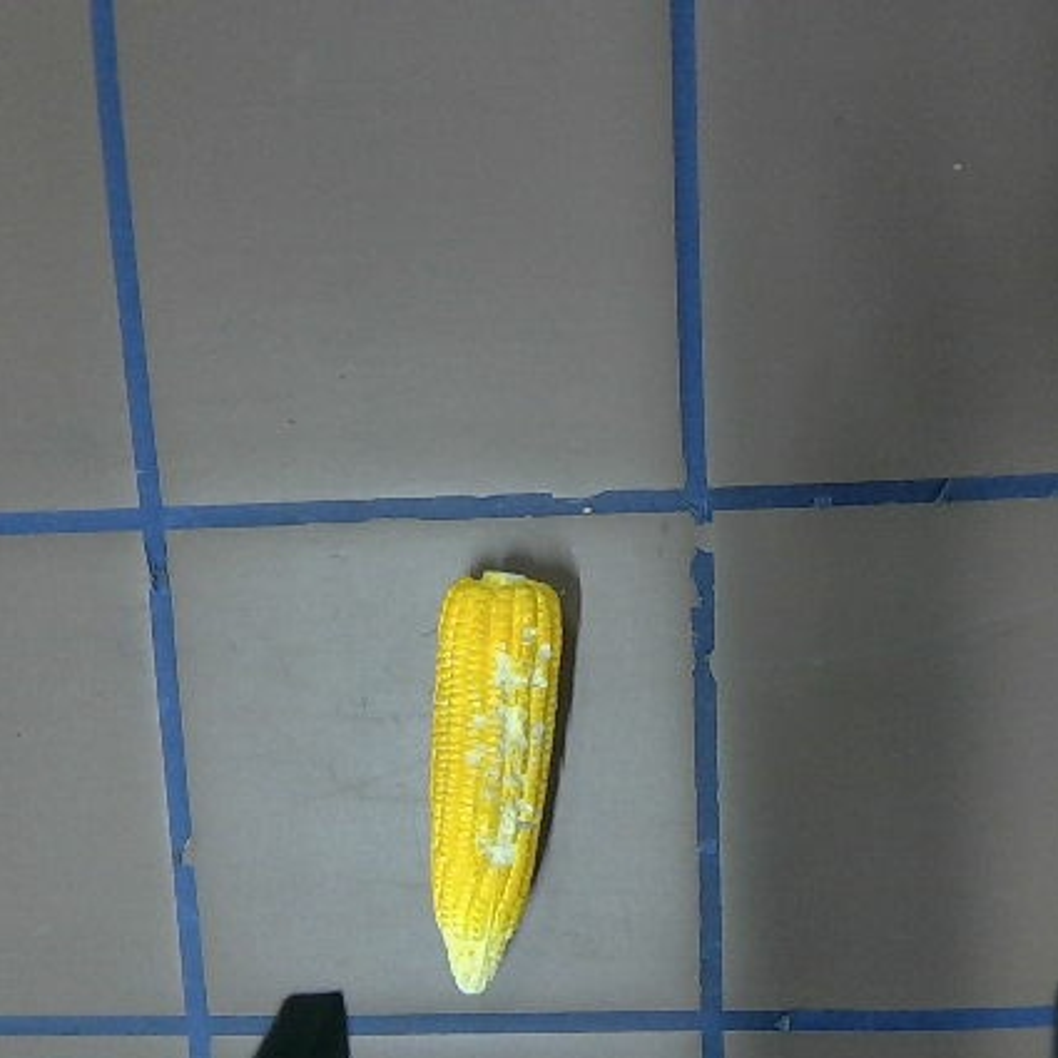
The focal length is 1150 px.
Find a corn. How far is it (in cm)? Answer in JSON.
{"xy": [499, 658], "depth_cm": 45.8}
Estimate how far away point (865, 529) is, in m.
0.486
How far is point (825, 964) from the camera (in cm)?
51.8
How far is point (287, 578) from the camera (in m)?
0.502
